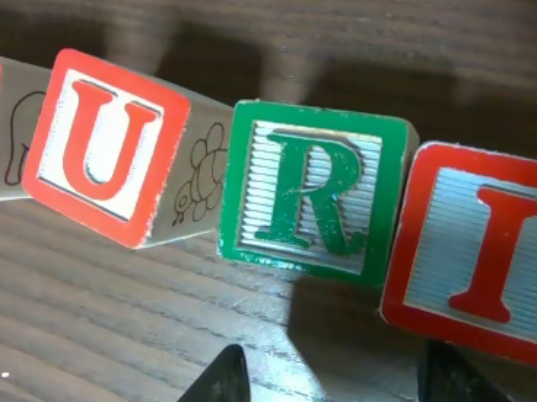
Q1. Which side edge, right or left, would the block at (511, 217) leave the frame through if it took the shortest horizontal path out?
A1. right

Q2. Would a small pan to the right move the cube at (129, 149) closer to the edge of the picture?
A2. yes

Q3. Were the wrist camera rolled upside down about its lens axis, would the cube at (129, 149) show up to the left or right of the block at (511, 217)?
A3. right

